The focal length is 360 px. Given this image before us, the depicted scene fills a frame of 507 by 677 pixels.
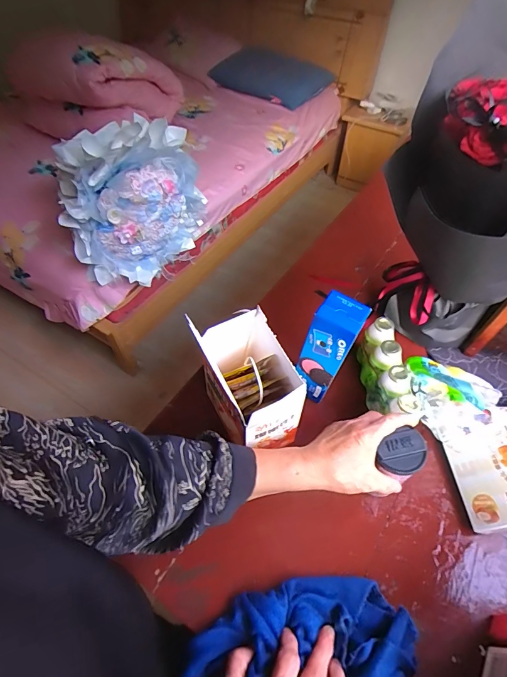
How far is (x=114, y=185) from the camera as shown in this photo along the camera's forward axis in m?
1.036

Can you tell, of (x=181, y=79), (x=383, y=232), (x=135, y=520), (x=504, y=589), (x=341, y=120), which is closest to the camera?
(x=135, y=520)

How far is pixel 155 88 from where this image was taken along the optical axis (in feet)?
5.682

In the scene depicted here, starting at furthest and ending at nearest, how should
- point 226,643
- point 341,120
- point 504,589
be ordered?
point 341,120
point 504,589
point 226,643

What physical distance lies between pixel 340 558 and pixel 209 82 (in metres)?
2.571

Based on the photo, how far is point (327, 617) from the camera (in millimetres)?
387

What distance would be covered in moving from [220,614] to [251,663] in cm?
6.1

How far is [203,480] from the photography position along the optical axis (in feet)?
1.188

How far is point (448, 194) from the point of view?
1.397 feet

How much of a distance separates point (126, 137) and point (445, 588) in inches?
47.44

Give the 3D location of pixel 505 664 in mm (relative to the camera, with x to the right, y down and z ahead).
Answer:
(245, 317, 353)

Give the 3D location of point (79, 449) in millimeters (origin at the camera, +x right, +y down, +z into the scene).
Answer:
(-135, 86, 282)

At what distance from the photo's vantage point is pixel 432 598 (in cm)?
41.7

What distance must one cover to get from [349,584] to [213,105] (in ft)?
8.050

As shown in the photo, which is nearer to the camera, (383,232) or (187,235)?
(383,232)

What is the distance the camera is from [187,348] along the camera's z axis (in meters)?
1.817

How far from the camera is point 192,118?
2085 mm

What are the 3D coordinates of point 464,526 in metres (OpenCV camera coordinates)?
(0.266, 0.238, 0.459)

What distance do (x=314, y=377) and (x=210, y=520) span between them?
234 mm

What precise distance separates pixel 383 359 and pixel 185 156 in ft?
3.130

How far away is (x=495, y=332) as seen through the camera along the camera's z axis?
57.4cm

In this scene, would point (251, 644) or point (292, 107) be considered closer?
point (251, 644)

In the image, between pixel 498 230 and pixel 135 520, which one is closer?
pixel 135 520
